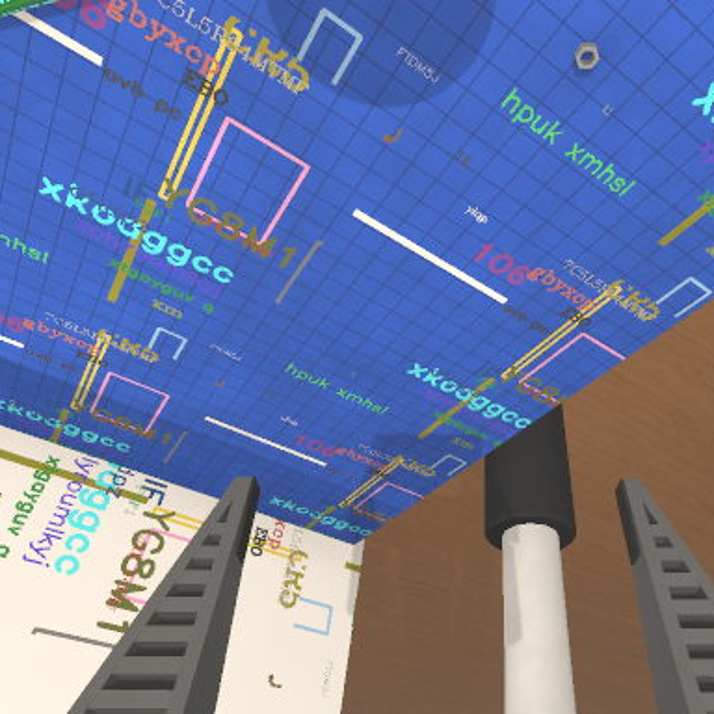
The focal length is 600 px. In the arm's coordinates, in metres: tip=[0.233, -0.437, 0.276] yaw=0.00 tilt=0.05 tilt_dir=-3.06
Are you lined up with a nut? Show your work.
Nut: at (590, 62)
Where the gripper would land: (461, 57)
Error right in the image ≈ 0.059 m
Error up in the image ≈ 0.001 m
Image right, in the arm's axes = (cos(yaw), sin(yaw)) = (cos(0.00), sin(0.00)) = (1.000, 0.000)
Image up, in the arm's axes = (-sin(yaw), cos(yaw)) = (0.000, 1.000)
Move = error right × image right + error up × image up = 0.059 × (1.000, 0.000) + 0.001 × (0.000, 1.000) = (0.059, 0.001) m
Goal = tip + move = (0.233, -0.437) + (0.059, 0.001) = (0.292, -0.436) m
Length of the move = √(0.059² + 0.001²) = 0.059 m
Lined up (within 0.02 m)? 0.059 ≥ 0.02, so no
